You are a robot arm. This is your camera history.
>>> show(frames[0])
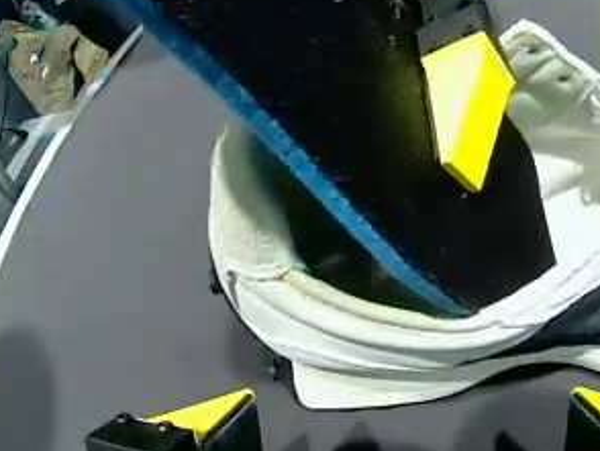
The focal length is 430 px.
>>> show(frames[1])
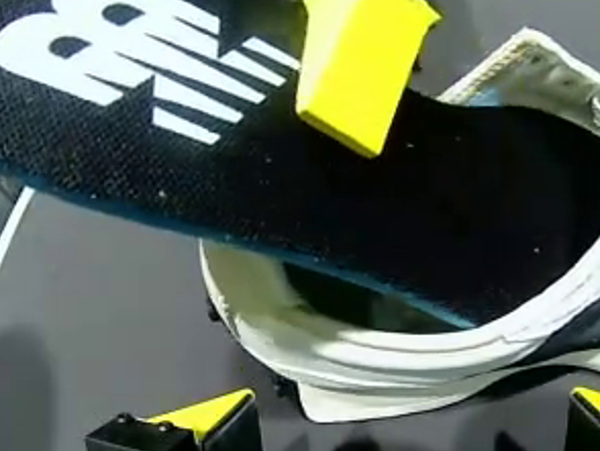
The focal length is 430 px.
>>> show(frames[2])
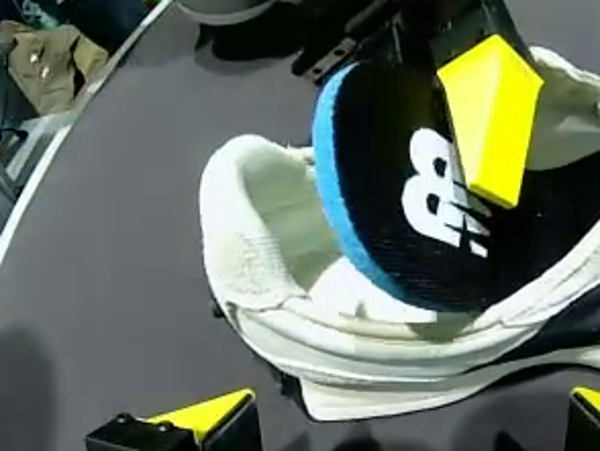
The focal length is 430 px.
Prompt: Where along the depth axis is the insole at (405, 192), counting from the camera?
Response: 0.086 meters

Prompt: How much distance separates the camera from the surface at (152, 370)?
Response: 0.227 meters

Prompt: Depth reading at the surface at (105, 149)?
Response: 0.358 meters

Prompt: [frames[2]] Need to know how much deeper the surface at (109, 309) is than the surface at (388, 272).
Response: 0.179 meters

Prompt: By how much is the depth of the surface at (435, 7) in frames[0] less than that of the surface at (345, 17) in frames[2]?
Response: 0.036 meters

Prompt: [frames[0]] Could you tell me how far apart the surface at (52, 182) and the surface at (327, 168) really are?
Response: 0.379 meters

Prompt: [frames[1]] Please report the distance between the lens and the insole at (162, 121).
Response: 0.066 meters

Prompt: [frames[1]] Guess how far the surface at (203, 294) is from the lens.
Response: 0.244 meters

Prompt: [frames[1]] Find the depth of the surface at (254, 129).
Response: 0.076 meters

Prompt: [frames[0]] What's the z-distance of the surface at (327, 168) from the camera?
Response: 0.077 meters

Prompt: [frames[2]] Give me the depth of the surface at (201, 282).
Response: 0.248 meters

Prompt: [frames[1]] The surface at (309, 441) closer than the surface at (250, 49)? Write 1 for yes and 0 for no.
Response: 0

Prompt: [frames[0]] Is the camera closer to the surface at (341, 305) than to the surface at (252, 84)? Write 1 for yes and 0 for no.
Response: 0

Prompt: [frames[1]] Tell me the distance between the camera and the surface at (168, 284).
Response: 0.255 meters

